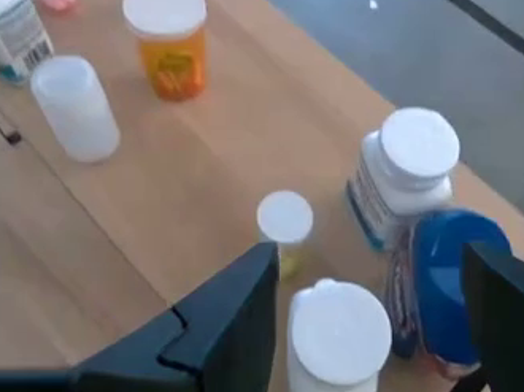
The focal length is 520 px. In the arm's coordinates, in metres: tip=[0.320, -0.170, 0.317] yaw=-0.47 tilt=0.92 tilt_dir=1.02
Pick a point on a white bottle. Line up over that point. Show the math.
White bottle: at (335, 348)
Spot straight below the gripper: (330, 358)
Gap right in the picture ≈ 0.002 m
Gap up in the picture ≈ 0.004 m
Picture right, in the arm's axes = (cos(yaw), sin(yaw)) = (cos(-0.47), sin(-0.47)) = (0.892, -0.453)
Picture up, in the arm's axes = (-sin(yaw), cos(yaw)) = (0.453, 0.892)
Move = gap right * picture right + gap up * picture up = 0.002 * (0.892, -0.453) + 0.004 * (0.453, 0.892) = (0.004, 0.003) m
New position = tip + move = (0.320, -0.170) + (0.004, 0.003) = (0.324, -0.167) m
Length of the move = sqrt(0.004^2 + 0.003^2) = 0.005 m
Lined up to begin with (within 0.02 m)? 0.005 < 0.02, so yes
